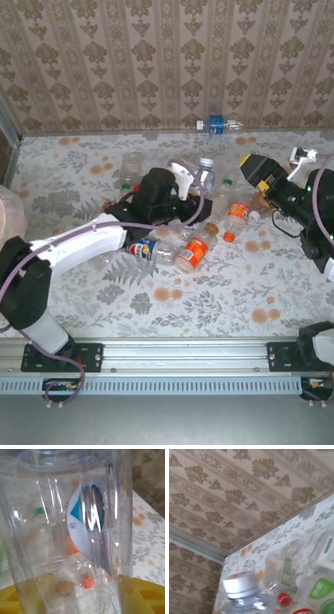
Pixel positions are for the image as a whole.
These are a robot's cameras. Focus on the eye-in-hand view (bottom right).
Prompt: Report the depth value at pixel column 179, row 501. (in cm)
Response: 74.0

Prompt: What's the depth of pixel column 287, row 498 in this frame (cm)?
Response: 66.0

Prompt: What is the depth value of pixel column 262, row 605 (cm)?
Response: 20.2

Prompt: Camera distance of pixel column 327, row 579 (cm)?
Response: 39.9

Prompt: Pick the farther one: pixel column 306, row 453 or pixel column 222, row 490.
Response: pixel column 222, row 490

